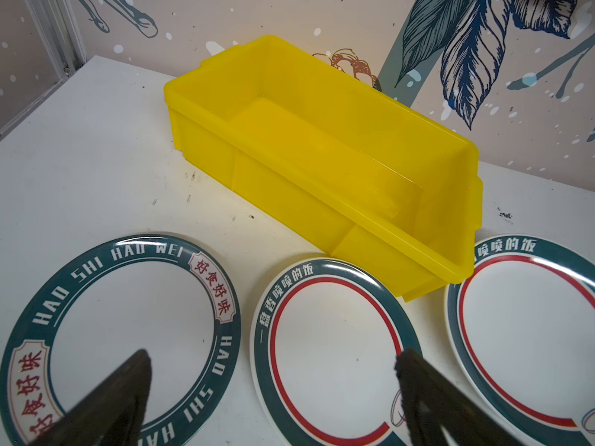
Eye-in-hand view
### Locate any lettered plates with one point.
133,309

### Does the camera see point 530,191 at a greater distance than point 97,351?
yes

